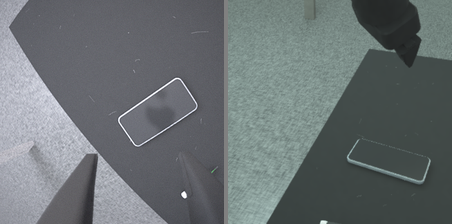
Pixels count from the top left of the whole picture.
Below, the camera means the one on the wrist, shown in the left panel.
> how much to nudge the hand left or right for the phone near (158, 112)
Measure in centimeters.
5.5 centimeters right
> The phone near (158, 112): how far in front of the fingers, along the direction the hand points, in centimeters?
17.5 centimeters
